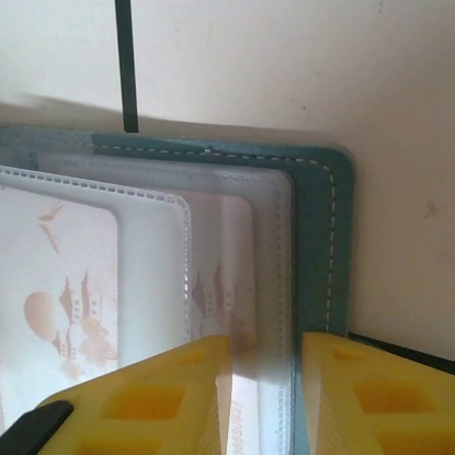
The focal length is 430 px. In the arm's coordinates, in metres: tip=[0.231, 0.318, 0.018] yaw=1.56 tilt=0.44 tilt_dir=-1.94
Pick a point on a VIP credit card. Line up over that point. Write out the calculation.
VIP credit card: pixel (16, 302)
Where the gripper would land: (266, 356)
Gap right in the picture ≈ -0.065 m
Gap up in the picture ≈ 0.003 m
Picture right, in the arm's axes = (cos(yaw), sin(yaw)) = (cos(1.56), sin(1.56)) = (0.011, 1.000)
Picture up, in the arm's axes = (-sin(yaw), cos(yaw)) = (-1.000, 0.011)
Move = gap right · picture right + gap up · picture up = -0.065 · (0.011, 1.000) + 0.003 · (-1.000, 0.011) = (-0.004, -0.065) m
New position = tip + move = (0.231, 0.318) + (-0.004, -0.065) = (0.227, 0.253) m
Distance to move = √((-0.004)² + (-0.065)²) = 0.065 m
Lined up already (within 0.02 m)? 0.065 ≥ 0.02, so no
